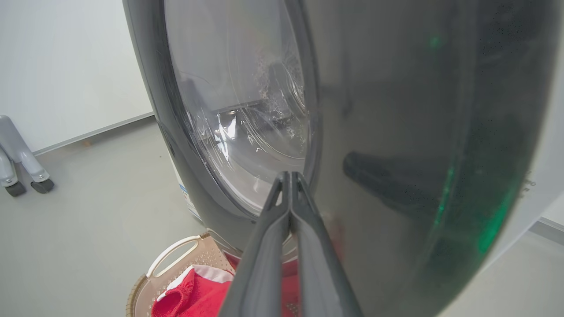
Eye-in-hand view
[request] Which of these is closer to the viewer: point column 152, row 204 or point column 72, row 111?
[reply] Point column 152, row 204
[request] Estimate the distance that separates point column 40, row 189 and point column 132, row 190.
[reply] 26.5 cm
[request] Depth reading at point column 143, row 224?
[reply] 57.0 cm
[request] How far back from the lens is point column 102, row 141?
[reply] 87.0 cm
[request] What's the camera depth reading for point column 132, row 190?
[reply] 66.6 cm
